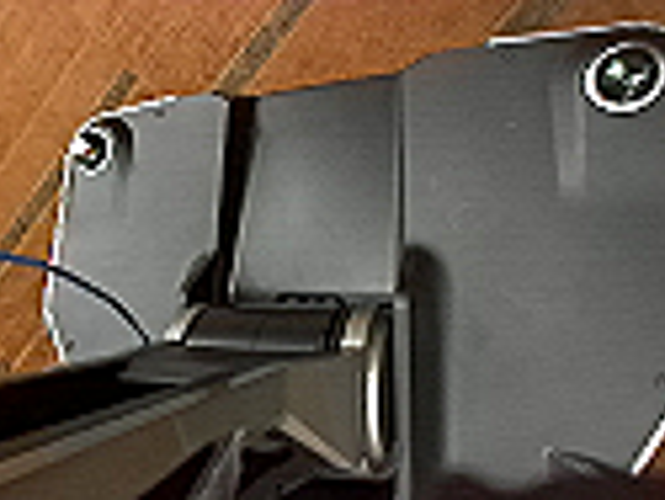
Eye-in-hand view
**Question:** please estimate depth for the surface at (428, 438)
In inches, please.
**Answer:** 14.6 inches from the camera.

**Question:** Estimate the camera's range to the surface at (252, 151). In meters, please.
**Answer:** Looks like 0.525 meters.

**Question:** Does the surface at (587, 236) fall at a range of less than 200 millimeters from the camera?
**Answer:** No.

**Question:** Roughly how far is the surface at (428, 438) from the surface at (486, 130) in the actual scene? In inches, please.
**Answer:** approx 10.0 inches

